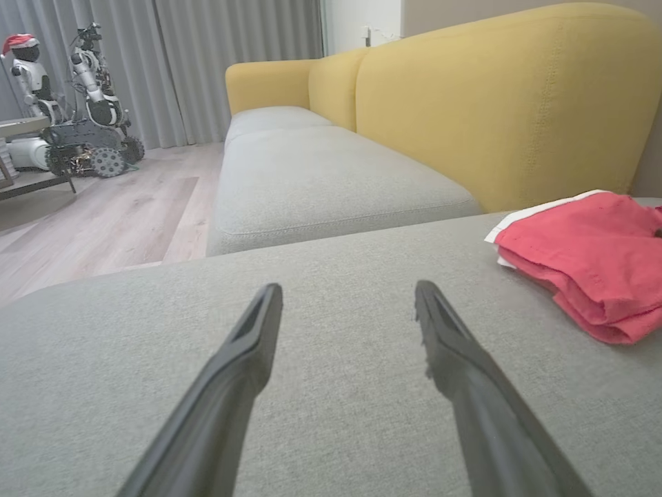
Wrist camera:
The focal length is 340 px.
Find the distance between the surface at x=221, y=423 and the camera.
2.5in
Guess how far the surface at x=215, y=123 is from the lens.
136.9in
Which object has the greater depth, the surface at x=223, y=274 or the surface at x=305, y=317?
the surface at x=223, y=274
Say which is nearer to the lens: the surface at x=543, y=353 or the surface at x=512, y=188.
the surface at x=543, y=353
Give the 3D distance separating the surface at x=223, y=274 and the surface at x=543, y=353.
12.8in
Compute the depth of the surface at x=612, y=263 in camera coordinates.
9.8in
